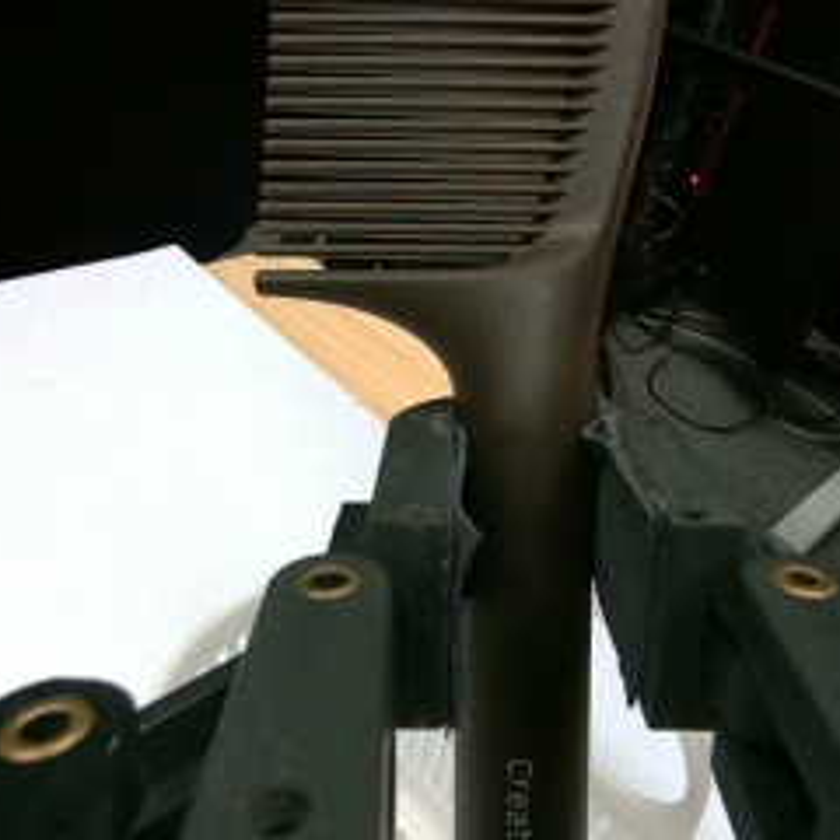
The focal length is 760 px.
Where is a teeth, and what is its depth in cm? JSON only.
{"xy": [428, 96], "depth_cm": 8.0}
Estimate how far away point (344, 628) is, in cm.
6.2
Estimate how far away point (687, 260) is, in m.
1.952
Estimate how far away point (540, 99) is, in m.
0.079
